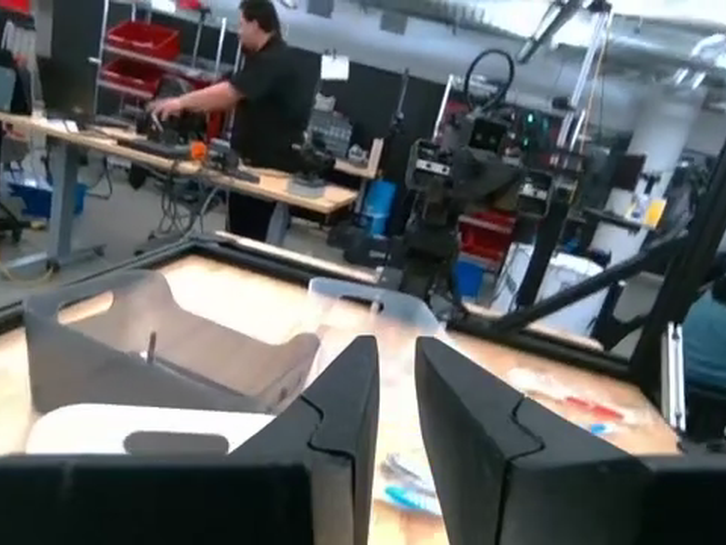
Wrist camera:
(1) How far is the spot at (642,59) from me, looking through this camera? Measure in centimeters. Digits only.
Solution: 410.7
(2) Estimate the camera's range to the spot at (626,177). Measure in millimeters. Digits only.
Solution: 3789
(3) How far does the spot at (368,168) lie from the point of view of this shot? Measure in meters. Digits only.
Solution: 4.433
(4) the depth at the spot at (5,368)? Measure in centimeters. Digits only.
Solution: 38.7
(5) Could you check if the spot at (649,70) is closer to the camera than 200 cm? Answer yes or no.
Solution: No.
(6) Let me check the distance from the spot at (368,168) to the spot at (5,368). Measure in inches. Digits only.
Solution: 164.7
